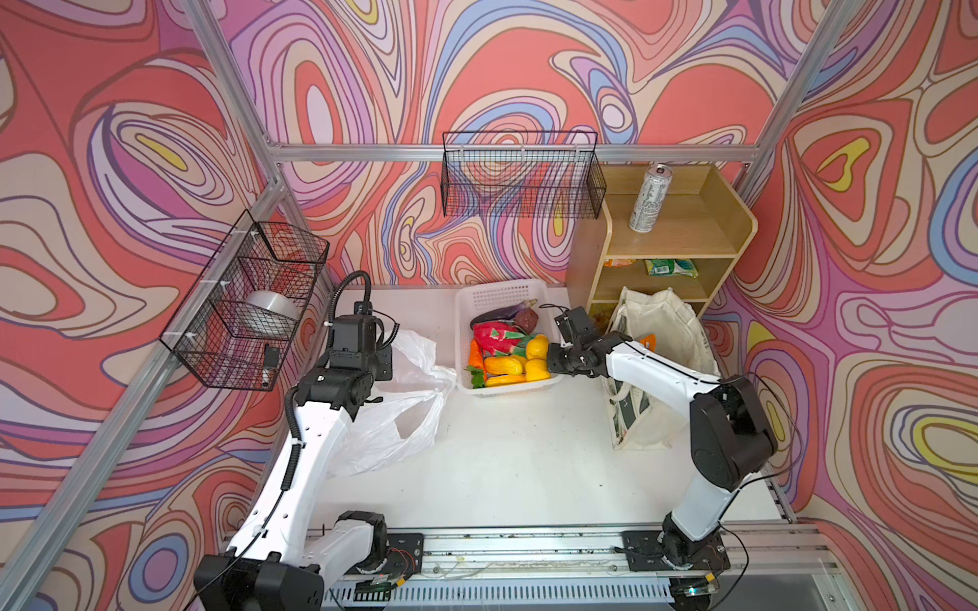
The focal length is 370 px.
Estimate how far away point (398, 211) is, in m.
1.071
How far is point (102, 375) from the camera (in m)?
0.535
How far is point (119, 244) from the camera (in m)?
0.561
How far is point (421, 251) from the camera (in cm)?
118.3
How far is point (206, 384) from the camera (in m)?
0.688
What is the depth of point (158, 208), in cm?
62.6
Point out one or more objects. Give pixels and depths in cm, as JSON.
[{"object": "silver tape roll", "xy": [276, 301], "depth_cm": 74.9}]
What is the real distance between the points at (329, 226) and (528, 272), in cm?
63.2
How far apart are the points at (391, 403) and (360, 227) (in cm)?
61.9
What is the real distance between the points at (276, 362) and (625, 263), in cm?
89.9
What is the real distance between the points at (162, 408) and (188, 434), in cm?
6.9
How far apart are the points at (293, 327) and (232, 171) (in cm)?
38.6
